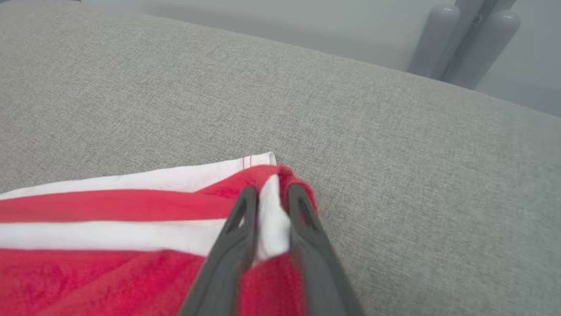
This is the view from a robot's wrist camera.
[INFO] sensor-to-grey post at [470, 27] distance (millimeters): 354
[INFO] depth of the surface at [167, 52] (millimeters): 245
[INFO] the surface at [70, 43] depth (millimeters): 261
